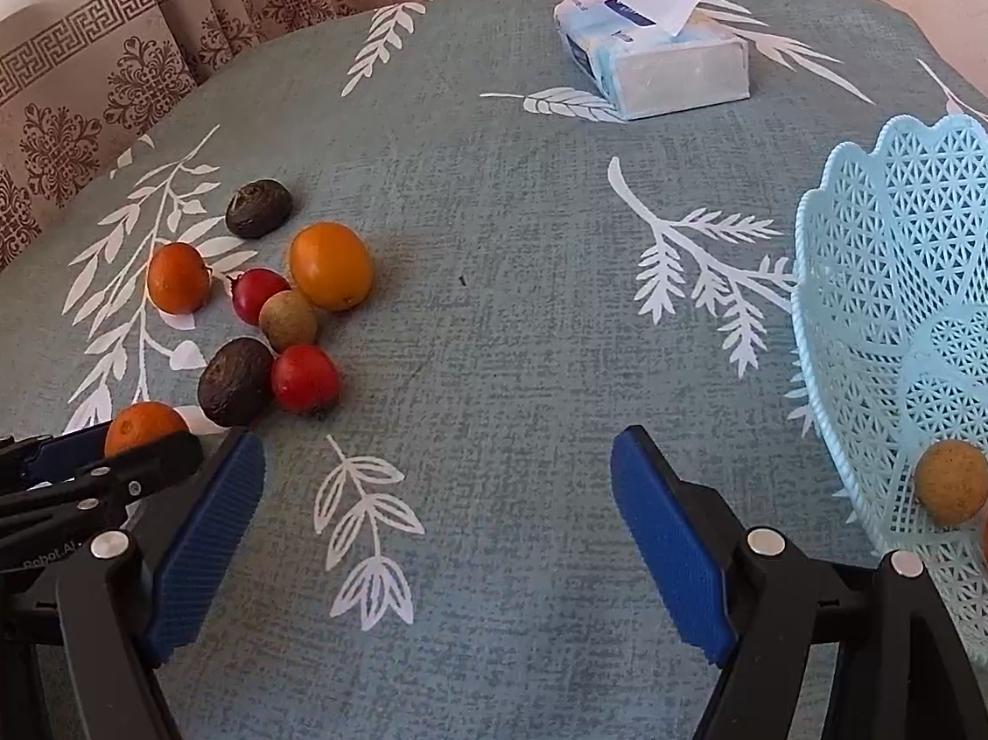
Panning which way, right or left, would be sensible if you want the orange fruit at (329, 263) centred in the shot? left
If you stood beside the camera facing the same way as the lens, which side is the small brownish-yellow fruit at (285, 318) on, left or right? left
